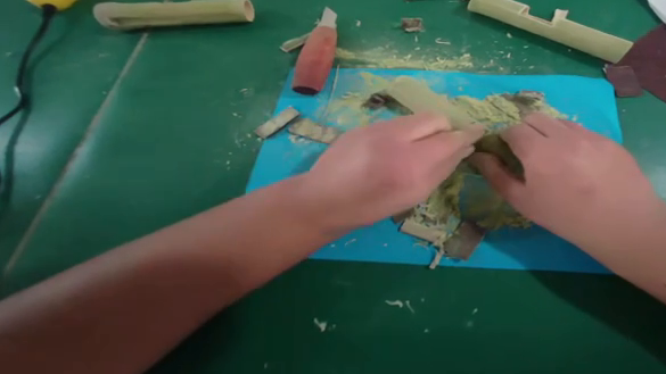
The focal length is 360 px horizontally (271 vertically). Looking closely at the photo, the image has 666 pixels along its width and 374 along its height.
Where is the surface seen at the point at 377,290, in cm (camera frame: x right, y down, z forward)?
(3.2, 9.1, 27.8)

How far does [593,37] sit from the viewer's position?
243mm

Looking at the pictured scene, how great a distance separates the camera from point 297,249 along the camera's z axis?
254 millimetres

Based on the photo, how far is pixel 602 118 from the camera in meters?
0.25

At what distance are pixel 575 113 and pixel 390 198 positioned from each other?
0.615 feet

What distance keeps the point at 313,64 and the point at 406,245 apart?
0.693 feet

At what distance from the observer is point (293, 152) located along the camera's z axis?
0.33 meters

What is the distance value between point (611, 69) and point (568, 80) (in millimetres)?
47

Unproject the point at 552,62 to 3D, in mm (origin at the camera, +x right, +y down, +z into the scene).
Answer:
(195, -146, 272)

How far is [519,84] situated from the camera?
272 mm

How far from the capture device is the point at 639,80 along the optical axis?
0.25 m

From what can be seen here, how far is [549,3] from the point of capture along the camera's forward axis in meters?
0.28

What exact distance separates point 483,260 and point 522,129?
12.5 centimetres

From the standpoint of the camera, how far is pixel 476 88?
285 millimetres

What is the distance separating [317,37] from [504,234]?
0.910 feet

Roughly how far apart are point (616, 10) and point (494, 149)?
0.844ft

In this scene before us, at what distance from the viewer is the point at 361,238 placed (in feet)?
0.95

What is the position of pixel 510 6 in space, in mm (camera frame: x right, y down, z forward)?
(155, -217, 268)
